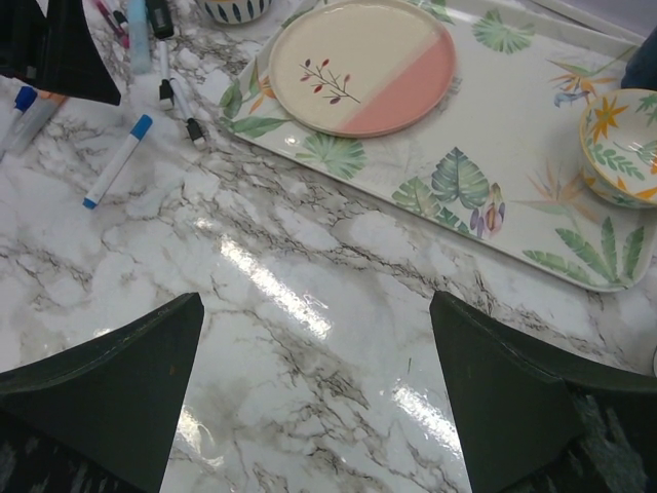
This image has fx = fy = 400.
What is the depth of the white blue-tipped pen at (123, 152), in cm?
44.4
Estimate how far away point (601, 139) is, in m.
0.39
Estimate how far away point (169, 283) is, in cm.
37.9
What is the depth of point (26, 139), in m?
0.45
